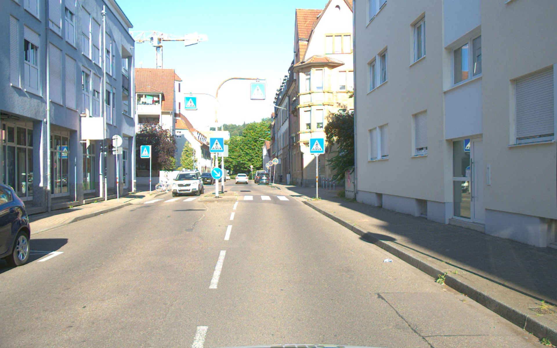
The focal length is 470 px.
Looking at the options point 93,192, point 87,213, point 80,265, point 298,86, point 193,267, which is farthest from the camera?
point 298,86

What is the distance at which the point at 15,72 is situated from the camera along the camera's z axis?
15.9 m

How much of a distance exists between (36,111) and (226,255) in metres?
12.5

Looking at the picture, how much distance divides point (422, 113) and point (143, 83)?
59094 millimetres

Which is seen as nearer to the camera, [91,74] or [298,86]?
[91,74]

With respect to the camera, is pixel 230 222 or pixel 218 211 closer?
pixel 230 222

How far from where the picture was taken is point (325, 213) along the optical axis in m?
17.4

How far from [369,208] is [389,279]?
11475mm

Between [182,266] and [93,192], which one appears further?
[93,192]

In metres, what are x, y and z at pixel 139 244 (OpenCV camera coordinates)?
(-3.05, 1.48, 9.94)

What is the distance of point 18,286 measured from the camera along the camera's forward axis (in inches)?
254

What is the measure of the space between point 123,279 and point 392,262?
4359 mm

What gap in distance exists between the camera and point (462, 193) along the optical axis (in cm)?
1263

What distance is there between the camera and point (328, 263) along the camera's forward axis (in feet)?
25.8

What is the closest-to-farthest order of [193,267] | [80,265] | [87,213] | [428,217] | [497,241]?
[193,267] < [80,265] < [497,241] < [428,217] < [87,213]

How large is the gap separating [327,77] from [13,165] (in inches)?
1123

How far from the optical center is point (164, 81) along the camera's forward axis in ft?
224

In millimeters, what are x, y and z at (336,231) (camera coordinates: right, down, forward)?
(1382, 1504, 12207)

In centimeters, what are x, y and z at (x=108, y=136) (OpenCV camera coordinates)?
(-1012, -191, 2708)

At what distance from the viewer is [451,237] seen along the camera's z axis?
1000cm

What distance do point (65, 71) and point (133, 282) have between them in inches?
659

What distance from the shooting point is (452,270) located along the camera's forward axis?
6.67 metres

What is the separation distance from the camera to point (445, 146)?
41.5 feet
